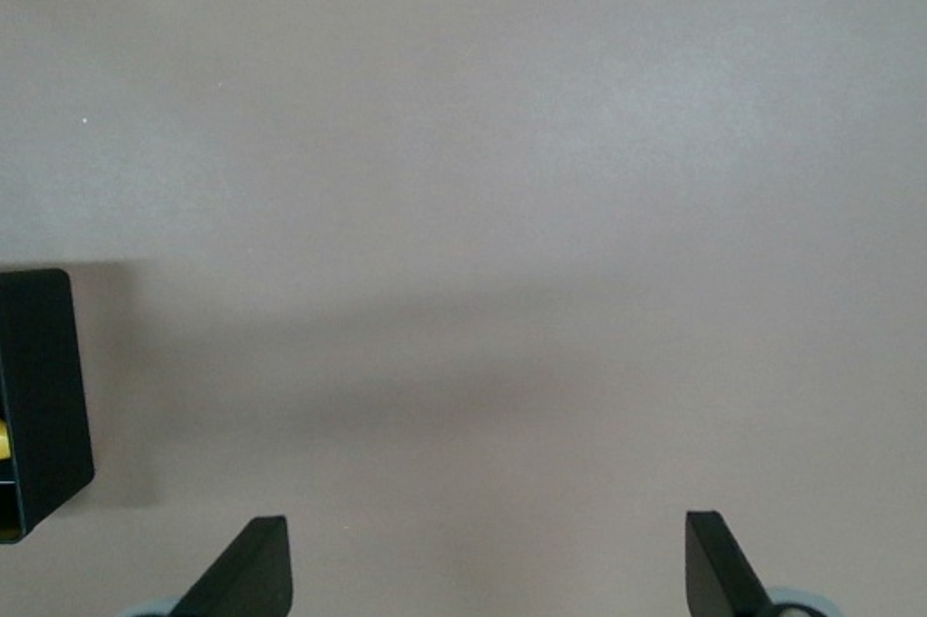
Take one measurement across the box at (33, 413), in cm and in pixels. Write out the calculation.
Physical size ≈ 22.8 cm
Edge pixels: (33, 270), (33, 527)
Apparent size = 527 − 270 = 257 px
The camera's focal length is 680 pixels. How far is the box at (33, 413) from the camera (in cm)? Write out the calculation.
Depth = focal length × physical size ÷ apparent size = 680 × 22.8 ÷ 257 = 60.3 cm
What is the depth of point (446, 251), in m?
0.627
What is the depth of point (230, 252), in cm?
64.0
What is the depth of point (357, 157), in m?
0.620
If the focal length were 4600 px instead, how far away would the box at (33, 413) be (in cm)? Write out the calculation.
Depth = focal length × physical size ÷ apparent size = 4600 × 22.8 ÷ 257 = 408.1 cm
